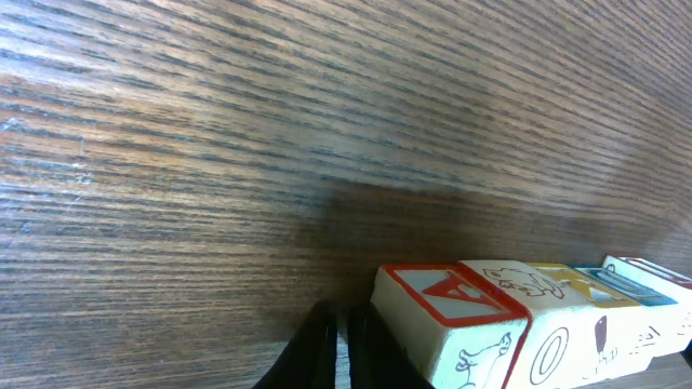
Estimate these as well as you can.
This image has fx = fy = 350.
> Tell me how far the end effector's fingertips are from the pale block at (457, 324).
3.1 cm
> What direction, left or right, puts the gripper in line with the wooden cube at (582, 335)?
right
